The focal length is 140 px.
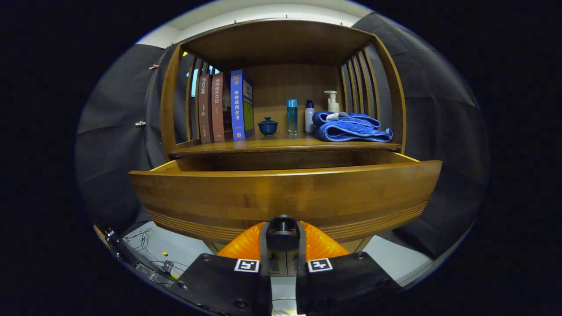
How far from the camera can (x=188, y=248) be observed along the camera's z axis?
0.281 meters

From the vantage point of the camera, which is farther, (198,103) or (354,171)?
(198,103)

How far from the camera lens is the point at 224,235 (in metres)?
0.145

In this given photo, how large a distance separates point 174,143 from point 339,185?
1.160 ft

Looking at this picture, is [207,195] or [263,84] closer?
[207,195]

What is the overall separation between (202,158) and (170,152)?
0.303ft

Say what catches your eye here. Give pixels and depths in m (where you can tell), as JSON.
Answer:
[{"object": "knob", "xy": [282, 234]}, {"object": "drawer", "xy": [285, 193], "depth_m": 0.133}, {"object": "countertop", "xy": [281, 144]}]

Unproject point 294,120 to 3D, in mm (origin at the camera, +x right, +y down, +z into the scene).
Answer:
(36, -175, 480)

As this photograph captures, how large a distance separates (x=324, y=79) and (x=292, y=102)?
0.773ft

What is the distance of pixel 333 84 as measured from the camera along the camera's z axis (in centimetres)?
50.1

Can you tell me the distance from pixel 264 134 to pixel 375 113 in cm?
37.1

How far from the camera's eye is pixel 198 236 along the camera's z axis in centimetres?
14.5

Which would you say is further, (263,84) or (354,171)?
(263,84)

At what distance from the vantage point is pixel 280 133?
50.1cm

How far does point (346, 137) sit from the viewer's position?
28.6 cm

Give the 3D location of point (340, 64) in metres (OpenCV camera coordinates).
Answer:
(0.246, -0.497, 0.442)

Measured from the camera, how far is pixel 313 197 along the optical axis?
0.135 meters

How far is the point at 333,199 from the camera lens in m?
0.136
